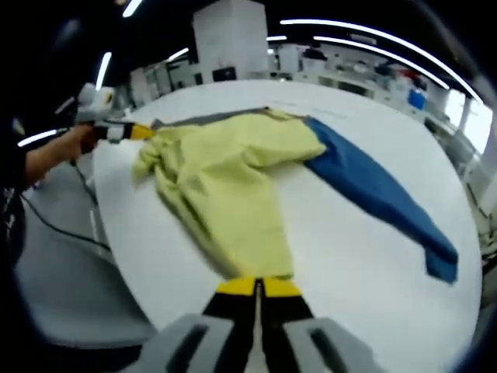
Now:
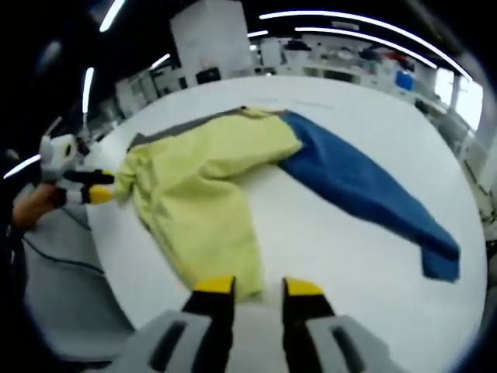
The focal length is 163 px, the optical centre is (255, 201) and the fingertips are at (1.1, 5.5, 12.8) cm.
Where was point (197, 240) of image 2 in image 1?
[230, 221]
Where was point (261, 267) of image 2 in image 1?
[290, 253]
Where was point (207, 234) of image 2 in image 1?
[240, 216]
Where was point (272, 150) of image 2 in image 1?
[300, 149]
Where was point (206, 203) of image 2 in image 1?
[237, 188]
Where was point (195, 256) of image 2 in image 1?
[226, 234]
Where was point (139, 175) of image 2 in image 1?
[164, 155]
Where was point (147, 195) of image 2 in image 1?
[172, 175]
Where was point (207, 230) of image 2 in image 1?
[238, 212]
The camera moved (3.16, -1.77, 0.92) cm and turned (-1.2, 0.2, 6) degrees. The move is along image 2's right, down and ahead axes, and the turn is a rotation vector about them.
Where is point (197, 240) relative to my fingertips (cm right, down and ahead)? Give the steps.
Match in image 1: (230, 221)
Lens distortion: small
With the camera's turn undone = (230, 221) rotated by (1.2, -0.2, -6) degrees = (232, 220)
Disparity in x = 232 - 197 = 35 px
Pixels from centre = 232 - 255 = -23 px
Depth = (focal length * move right - pixels from centre * move ahead) / disparity = (163 * 3.16 - (-23) * 0.92) / 35 = (515.08 - (-21.16)) / 35 = 536.24 / 35 = 15.3 cm
Right of the camera ≈ -5.7 cm
Down from the camera ≈ 3.9 cm
From the fingertips = (right, down, depth) - fingertips = (-5.7, 3.9, 15.3) - (1.1, 5.5, 12.8) = (-6.8, -1.6, 2.5) cm
Between the fingers? no
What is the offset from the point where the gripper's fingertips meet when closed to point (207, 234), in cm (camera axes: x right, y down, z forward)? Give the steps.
Match in image 1: (240, 216)
Lens distortion: small
With the camera's turn undone = (240, 216) rotated by (1.2, -0.2, -6) degrees = (241, 214)
Disparity in x = 241 - 207 = 34 px
Pixels from centre = 241 - 255 = -14 px
Depth = (focal length * move right - pixels from centre * move ahead) / disparity = (163 * 3.16 - (-14) * 0.92) / 34 = (515.08 - (-12.88)) / 34 = 527.96 / 34 = 15.5 cm
Right of the camera ≈ -4.7 cm
Down from the camera ≈ 3.3 cm
From the fingertips = (right, down, depth) - fingertips = (-4.7, 3.3, 15.5) - (1.1, 5.5, 12.8) = (-5.8, -2.2, 2.7) cm
Between the fingers? no
